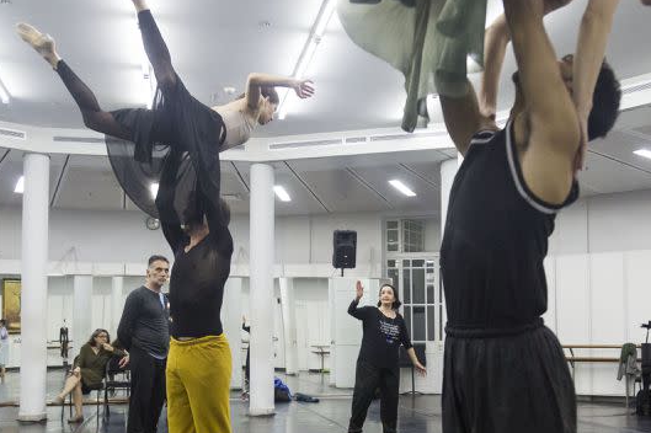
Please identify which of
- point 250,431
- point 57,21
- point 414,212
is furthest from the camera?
point 414,212

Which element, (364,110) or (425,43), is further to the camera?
(364,110)

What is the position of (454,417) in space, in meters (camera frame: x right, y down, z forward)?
(0.25, 0.38, 1.50)

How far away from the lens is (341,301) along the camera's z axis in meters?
14.2

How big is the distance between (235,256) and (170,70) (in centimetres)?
1456

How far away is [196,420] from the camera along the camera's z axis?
3.78 m

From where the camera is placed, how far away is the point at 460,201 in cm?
152

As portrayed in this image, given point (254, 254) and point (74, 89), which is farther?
point (254, 254)

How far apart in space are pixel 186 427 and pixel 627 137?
26.4 feet

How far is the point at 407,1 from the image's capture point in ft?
4.36

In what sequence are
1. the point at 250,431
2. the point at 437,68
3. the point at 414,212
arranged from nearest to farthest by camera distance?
1. the point at 437,68
2. the point at 250,431
3. the point at 414,212

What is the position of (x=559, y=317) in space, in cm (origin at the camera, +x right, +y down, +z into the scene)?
(410, 178, 1378)

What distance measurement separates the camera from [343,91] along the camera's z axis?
9414 mm

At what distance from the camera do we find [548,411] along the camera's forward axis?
1362 mm

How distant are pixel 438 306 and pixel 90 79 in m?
8.35

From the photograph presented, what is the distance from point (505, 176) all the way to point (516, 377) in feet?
1.17

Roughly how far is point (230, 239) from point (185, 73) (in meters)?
5.42

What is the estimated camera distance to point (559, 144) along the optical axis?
1329 millimetres

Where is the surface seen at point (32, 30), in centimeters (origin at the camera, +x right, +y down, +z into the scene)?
(-85, -54, 239)

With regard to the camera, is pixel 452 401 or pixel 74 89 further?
pixel 74 89

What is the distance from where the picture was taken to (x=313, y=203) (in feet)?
52.1

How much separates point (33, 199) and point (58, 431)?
10.5 feet

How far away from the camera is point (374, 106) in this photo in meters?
9.94
